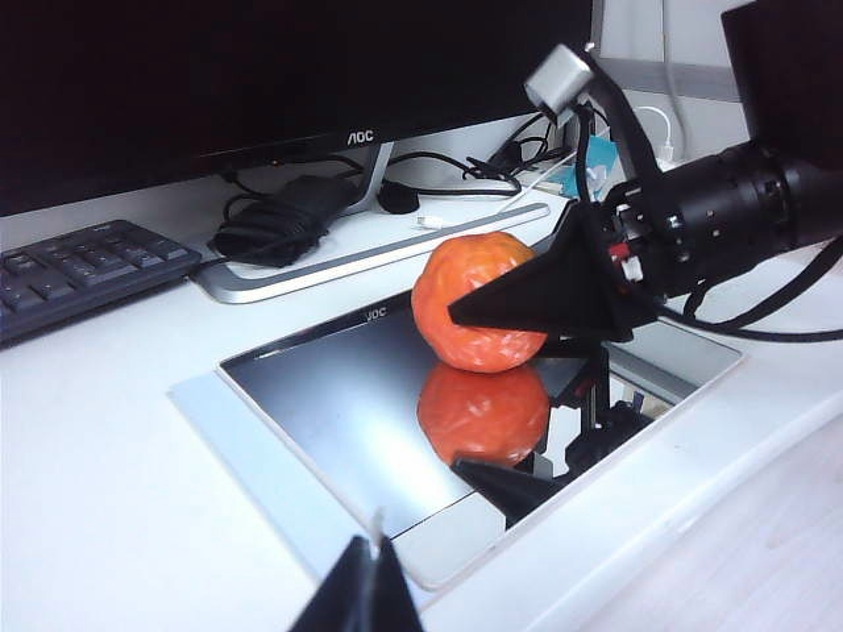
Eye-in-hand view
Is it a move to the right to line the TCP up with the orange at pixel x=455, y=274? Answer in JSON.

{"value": true}

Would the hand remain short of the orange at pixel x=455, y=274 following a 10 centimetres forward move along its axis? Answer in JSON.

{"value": true}

